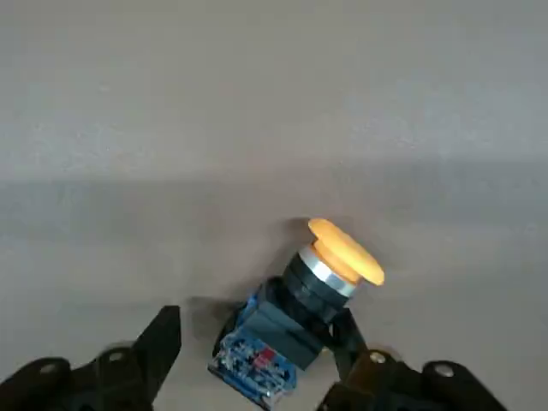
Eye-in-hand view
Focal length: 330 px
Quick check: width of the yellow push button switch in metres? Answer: 0.014
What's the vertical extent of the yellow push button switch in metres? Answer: 0.026
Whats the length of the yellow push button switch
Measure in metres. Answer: 0.033
